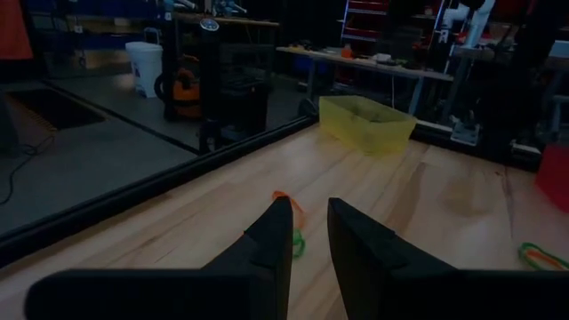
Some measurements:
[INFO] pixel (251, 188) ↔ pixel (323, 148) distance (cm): 20.7
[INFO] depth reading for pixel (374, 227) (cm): 8.0
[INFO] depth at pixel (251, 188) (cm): 39.9
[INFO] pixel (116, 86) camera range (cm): 379.4
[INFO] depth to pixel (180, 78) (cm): 269.4
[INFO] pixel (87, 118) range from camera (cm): 276.0
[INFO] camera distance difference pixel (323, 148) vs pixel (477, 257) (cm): 23.7
